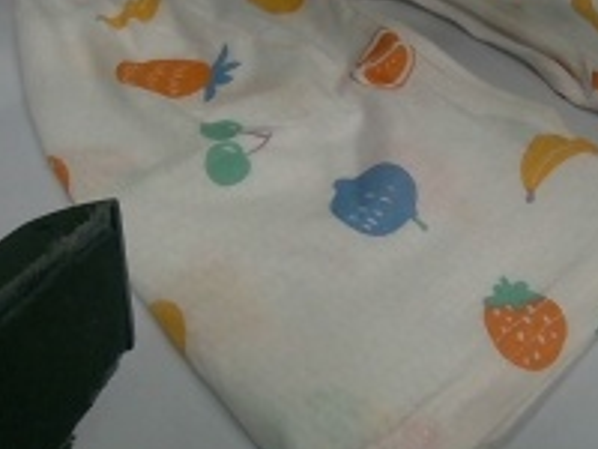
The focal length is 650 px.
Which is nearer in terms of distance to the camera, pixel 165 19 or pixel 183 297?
pixel 183 297

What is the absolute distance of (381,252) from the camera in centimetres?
19.0

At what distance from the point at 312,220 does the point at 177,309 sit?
0.048 m

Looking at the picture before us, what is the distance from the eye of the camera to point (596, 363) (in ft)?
0.558

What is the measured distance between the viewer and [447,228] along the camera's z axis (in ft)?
0.648

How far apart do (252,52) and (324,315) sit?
11.9 cm

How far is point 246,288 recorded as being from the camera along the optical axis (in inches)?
7.10

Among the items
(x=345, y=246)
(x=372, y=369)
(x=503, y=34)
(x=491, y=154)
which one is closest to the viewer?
(x=372, y=369)

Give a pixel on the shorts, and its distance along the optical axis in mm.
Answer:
[354,166], 214 mm

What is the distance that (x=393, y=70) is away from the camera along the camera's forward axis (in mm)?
239

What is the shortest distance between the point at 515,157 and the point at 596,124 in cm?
4.7

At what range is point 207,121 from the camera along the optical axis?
22.3 centimetres

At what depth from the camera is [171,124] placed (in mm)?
222

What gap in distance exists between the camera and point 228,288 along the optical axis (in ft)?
0.591

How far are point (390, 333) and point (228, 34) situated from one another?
0.468 ft

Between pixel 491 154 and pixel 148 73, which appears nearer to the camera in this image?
pixel 491 154

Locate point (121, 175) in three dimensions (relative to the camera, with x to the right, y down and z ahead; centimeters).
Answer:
(-5.4, -1.6, 20.8)

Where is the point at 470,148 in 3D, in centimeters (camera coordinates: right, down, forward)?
(6.0, -2.7, 22.1)
